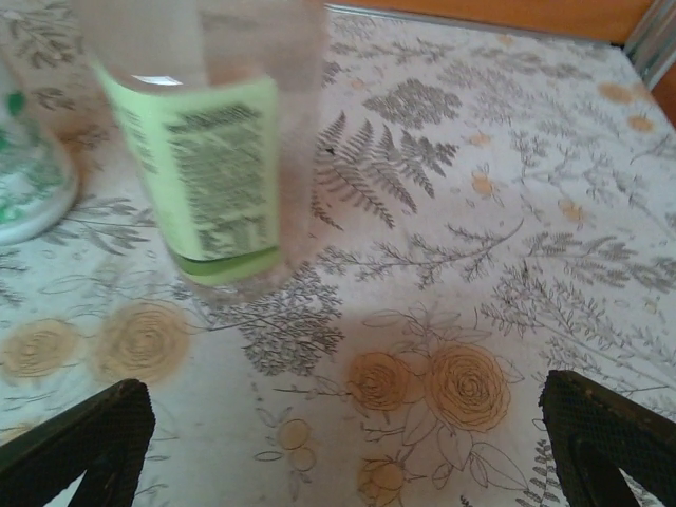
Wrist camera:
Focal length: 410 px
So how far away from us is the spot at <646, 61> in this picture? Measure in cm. 40.3 cm
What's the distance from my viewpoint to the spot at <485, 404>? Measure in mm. 182 mm
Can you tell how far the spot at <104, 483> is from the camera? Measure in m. 0.081 m
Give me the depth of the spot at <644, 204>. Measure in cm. 26.8 cm
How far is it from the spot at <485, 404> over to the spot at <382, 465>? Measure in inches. 2.1 in
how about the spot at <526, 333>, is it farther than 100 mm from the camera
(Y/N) Y
